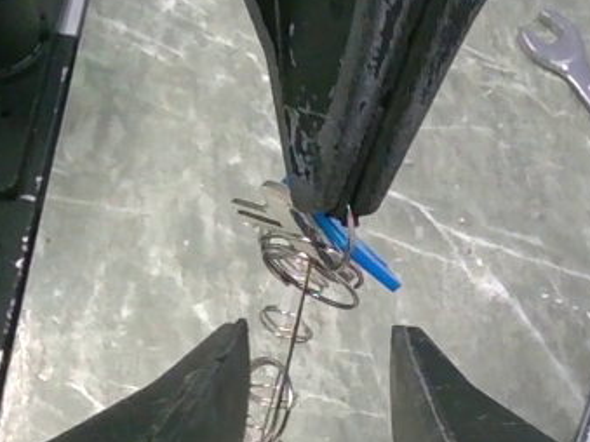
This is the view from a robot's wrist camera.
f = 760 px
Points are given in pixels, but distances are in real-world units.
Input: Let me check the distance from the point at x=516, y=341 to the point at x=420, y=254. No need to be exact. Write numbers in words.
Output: three inches
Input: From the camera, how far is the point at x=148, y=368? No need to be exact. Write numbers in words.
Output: sixteen inches
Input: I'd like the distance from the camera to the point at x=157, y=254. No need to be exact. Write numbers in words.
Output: seventeen inches
